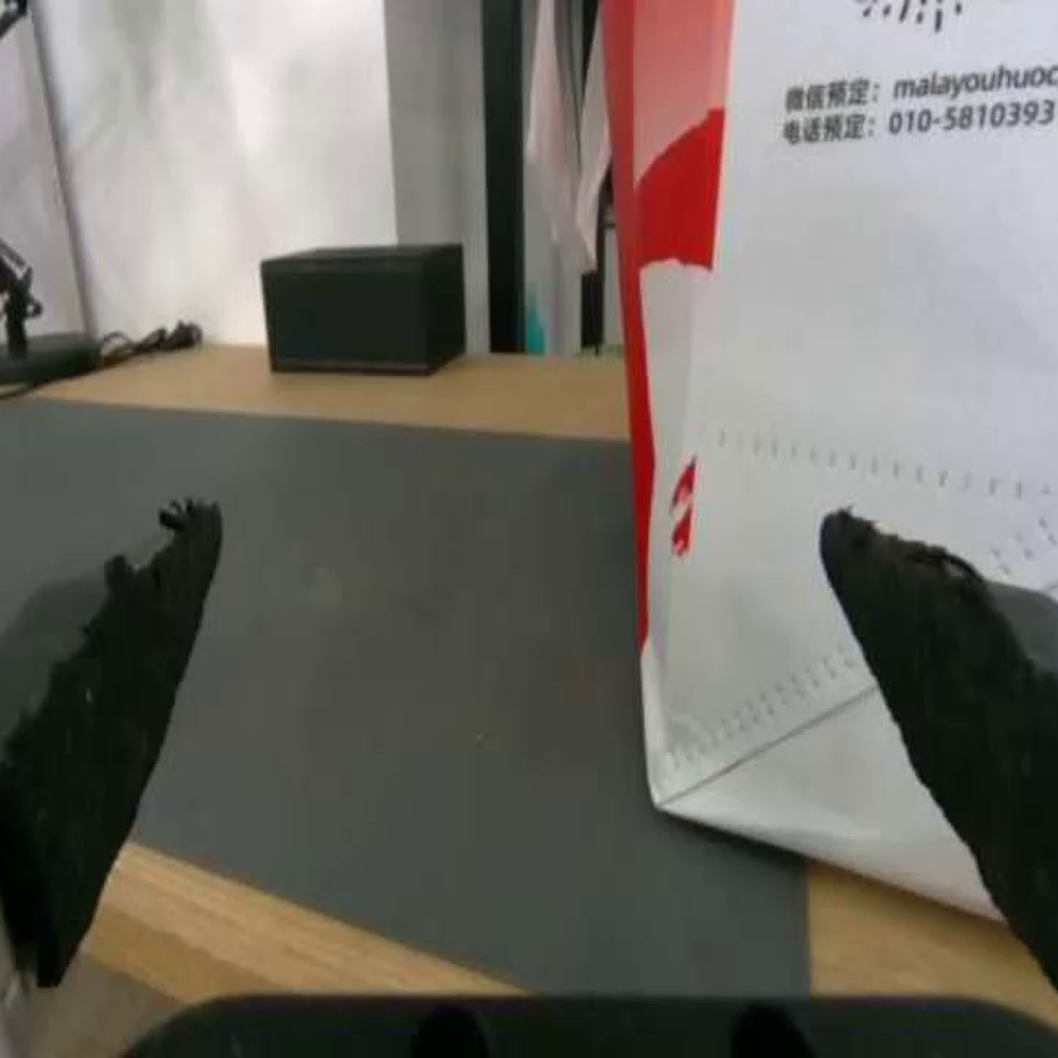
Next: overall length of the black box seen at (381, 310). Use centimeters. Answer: 22.5 cm
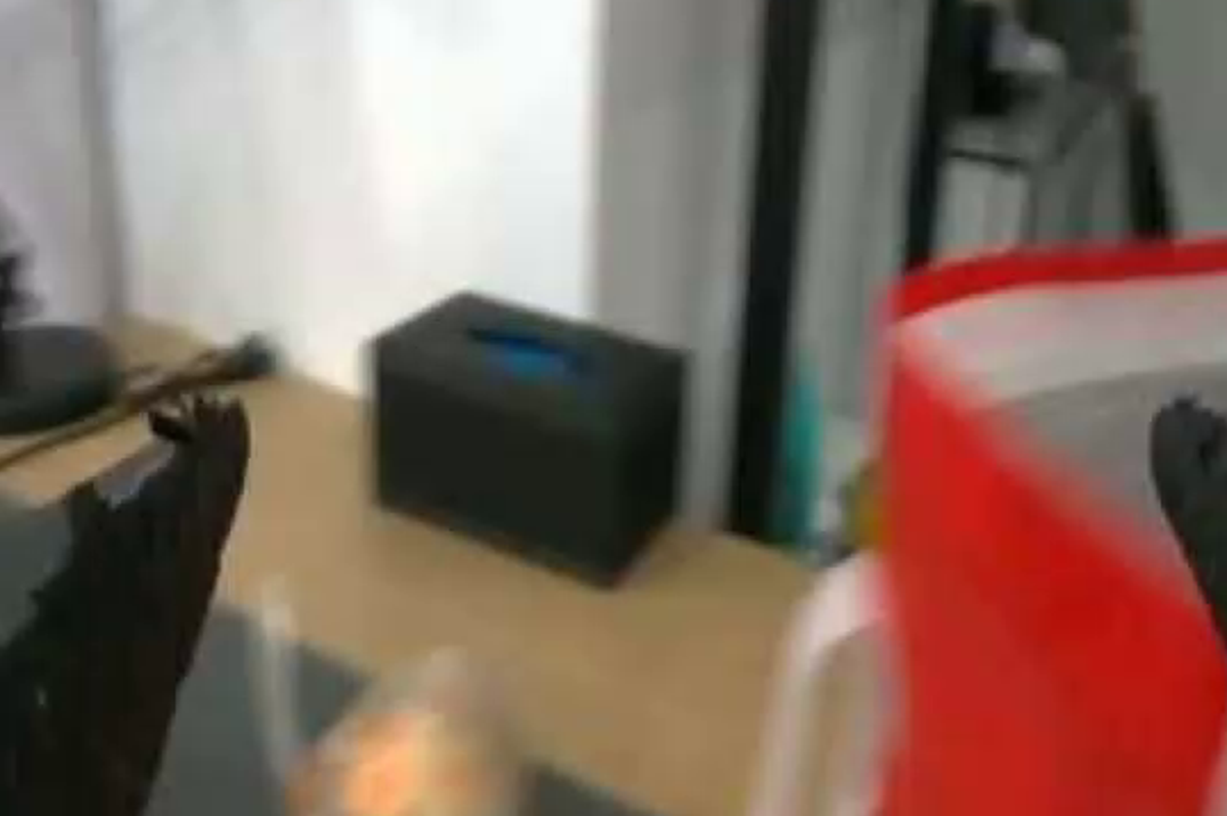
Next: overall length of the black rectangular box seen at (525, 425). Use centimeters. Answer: 21.5 cm
